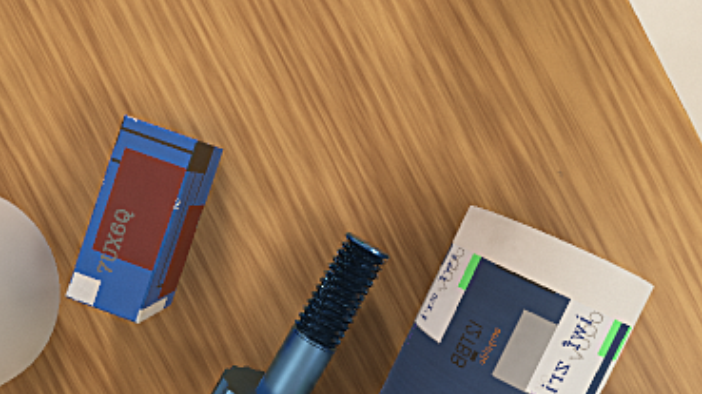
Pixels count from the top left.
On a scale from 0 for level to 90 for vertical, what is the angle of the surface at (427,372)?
52 degrees
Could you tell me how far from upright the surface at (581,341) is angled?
73 degrees
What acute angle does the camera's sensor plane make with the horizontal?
1 degree
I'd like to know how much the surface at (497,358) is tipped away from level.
19 degrees
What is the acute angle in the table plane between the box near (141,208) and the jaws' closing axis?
71 degrees
